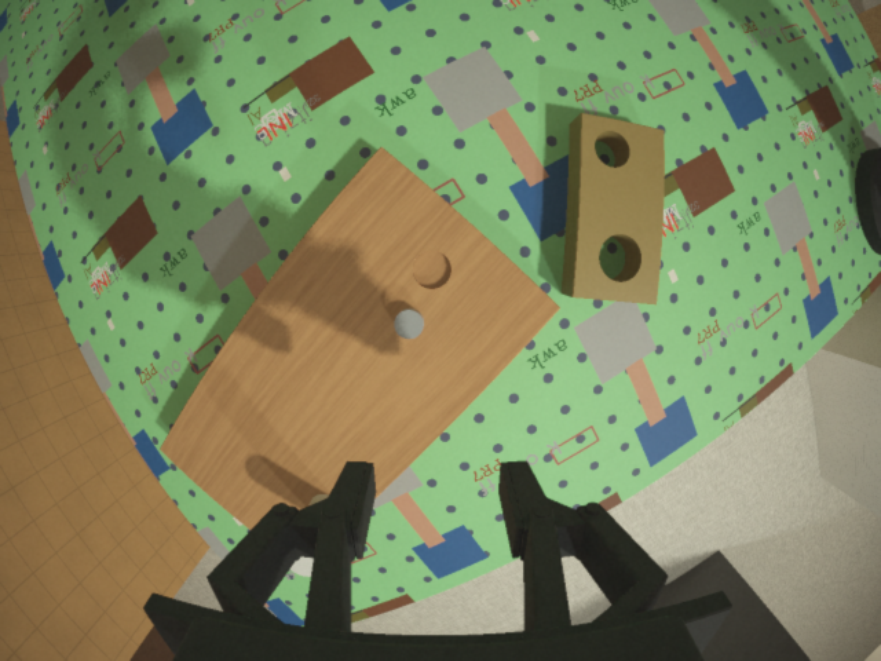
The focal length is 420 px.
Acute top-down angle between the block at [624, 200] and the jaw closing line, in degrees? 87 degrees
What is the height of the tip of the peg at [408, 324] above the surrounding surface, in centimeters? 0.7 centimeters
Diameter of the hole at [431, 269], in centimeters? 1.8 centimeters
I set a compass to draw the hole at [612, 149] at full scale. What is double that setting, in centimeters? 1.9 centimeters
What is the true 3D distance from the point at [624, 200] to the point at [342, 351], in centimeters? 15.7 centimeters
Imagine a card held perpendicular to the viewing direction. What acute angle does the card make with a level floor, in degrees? 10 degrees
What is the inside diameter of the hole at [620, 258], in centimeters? 2.4 centimeters
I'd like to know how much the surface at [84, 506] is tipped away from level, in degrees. 90 degrees
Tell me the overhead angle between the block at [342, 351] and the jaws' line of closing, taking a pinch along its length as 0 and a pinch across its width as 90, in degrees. 48 degrees
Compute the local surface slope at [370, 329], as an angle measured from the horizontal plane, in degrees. 0 degrees
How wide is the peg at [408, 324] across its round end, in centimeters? 1.3 centimeters
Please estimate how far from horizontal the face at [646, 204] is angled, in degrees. 0 degrees
